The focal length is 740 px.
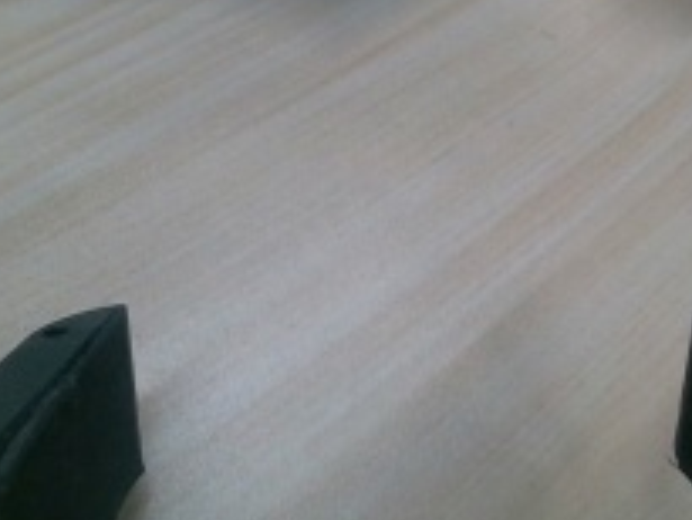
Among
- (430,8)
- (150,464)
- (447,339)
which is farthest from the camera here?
(430,8)

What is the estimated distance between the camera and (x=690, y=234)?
150 mm

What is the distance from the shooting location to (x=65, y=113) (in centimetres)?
13.6

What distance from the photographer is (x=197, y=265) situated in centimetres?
12.5

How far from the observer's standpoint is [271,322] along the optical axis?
12.3 cm

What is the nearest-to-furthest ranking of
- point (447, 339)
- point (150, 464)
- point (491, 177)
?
point (150, 464)
point (447, 339)
point (491, 177)

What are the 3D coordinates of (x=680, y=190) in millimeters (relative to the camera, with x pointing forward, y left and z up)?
(156, -71, 14)

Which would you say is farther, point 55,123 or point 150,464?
point 55,123

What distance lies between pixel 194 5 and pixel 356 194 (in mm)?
56

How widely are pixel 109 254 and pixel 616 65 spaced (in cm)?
12.1

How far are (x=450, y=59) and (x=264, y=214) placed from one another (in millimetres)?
60

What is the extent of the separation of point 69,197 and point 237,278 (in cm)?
3.3

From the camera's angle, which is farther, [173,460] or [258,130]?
[258,130]

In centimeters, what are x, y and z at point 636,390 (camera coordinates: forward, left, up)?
(13.0, -5.2, -2.3)

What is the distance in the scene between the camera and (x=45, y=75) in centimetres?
14.0

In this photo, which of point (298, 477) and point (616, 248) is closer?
point (298, 477)

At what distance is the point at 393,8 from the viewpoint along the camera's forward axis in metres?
0.168

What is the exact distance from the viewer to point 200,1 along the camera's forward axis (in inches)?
6.20

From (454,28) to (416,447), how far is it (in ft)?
0.321

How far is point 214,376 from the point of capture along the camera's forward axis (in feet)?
0.380

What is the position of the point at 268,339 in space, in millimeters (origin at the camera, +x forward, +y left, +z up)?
(121, 13, -13)

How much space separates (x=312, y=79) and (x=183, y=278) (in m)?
0.053

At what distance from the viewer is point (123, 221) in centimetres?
12.7
